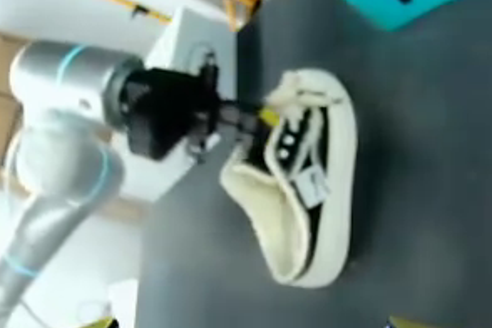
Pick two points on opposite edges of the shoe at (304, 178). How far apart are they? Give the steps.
Real size: about 13.8 cm
Opposite edges: (221, 172), (351, 182)
Apparent size = sqrt((351 - 221)^2 + (182 - 172)^2) = 130 px
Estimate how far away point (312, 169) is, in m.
0.343
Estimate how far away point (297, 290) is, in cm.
39.3
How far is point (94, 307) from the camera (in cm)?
148.5
